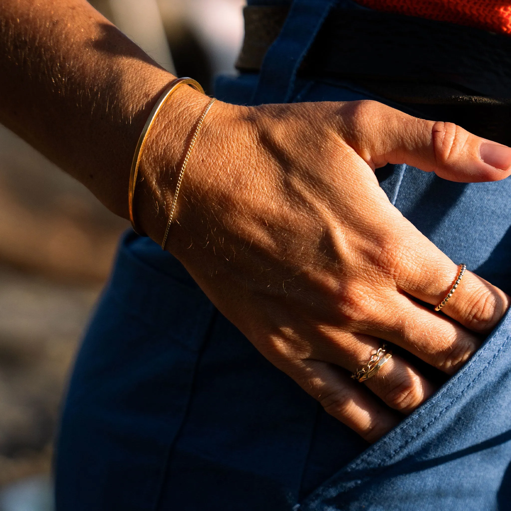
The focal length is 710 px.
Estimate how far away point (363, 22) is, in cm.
27.6
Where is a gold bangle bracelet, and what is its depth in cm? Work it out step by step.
Position in the image: (144, 138)
Edge pixels: (134, 230), (177, 78)
Apparent size = √((177 - 134)² + (230 - 78)²) = 158 px
Physical size ≈ 6.0 cm
Distance from the camera = focal length × physical size / apparent size = 710 × 6.0 / 158 = 27.0 cm
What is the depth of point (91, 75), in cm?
27.5
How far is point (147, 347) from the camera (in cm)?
32.1
